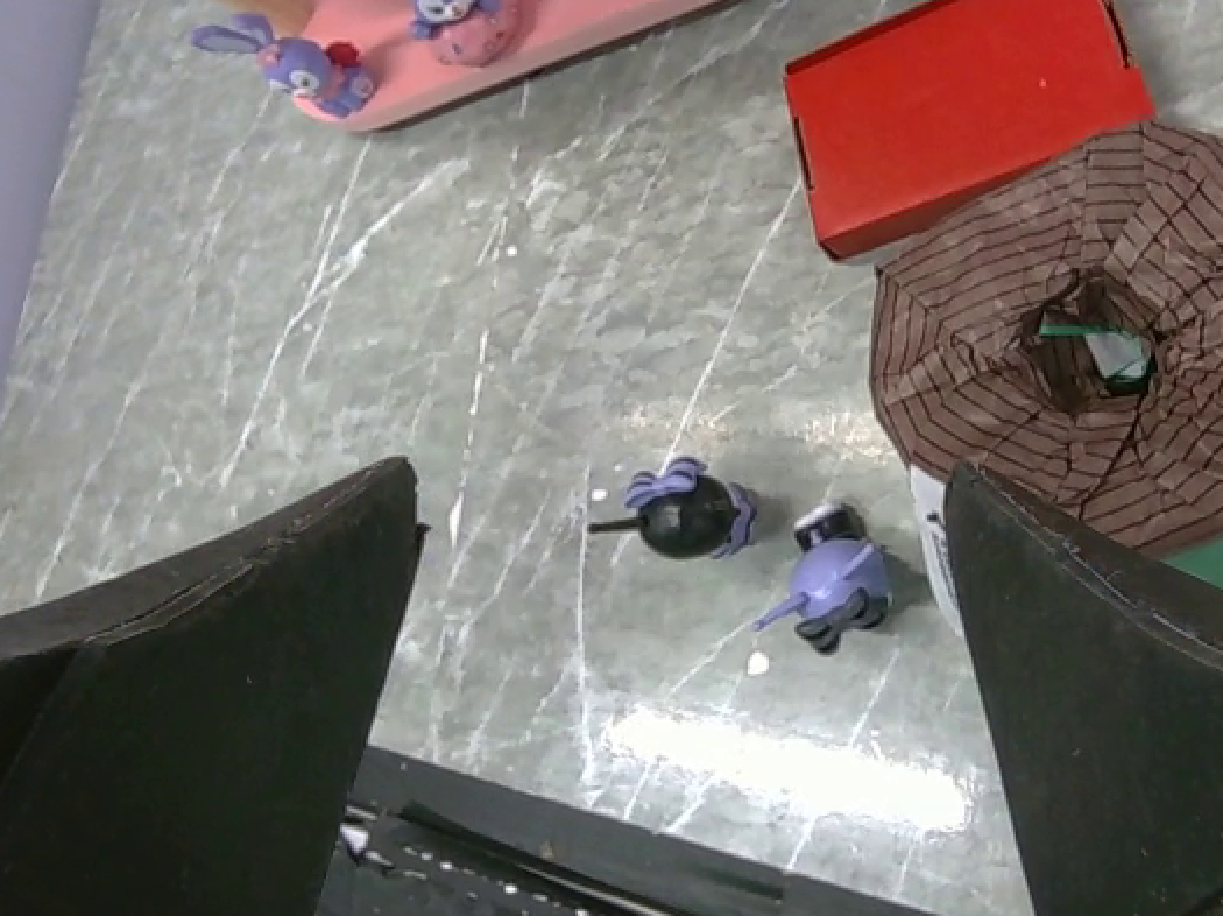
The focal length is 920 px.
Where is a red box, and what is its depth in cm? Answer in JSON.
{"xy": [935, 106], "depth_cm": 35.1}
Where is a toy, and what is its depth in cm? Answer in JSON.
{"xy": [690, 516], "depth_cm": 33.6}
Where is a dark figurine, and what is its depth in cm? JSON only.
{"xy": [842, 586], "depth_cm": 31.7}
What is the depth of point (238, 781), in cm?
9.4
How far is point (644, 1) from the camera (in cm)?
43.2
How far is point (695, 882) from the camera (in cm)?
36.2
